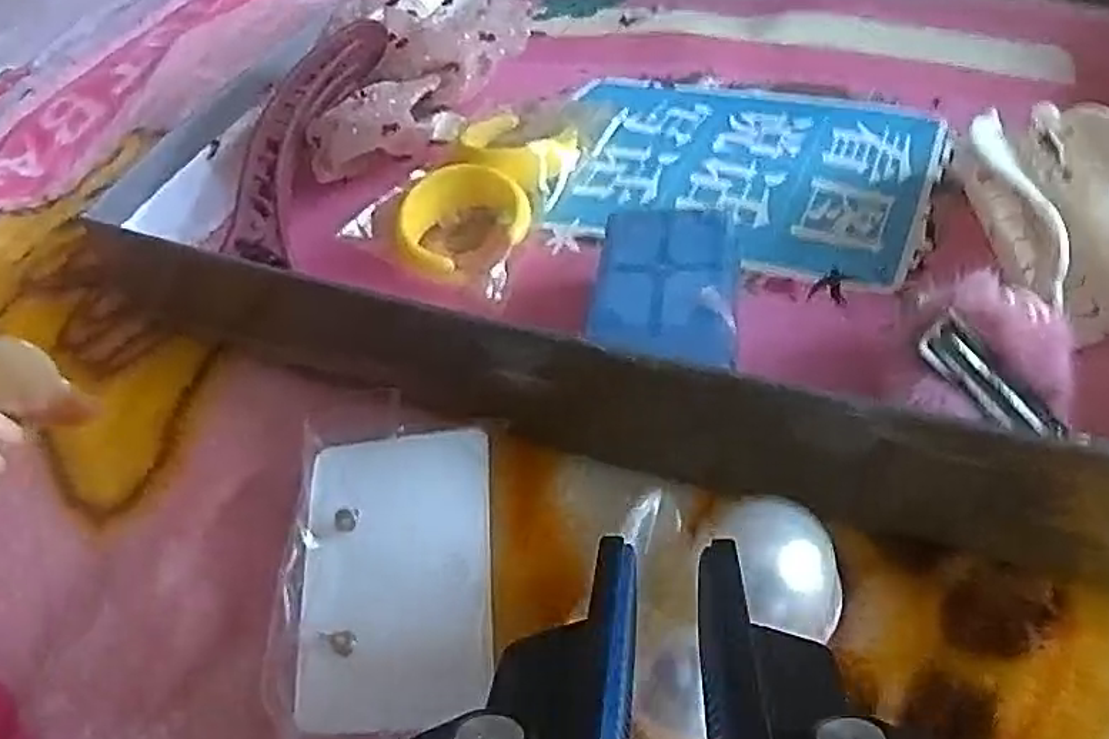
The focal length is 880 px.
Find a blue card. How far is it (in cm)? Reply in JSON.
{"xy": [818, 183], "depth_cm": 24.1}
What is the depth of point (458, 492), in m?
0.17
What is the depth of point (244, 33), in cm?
39.4
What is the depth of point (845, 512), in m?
0.17
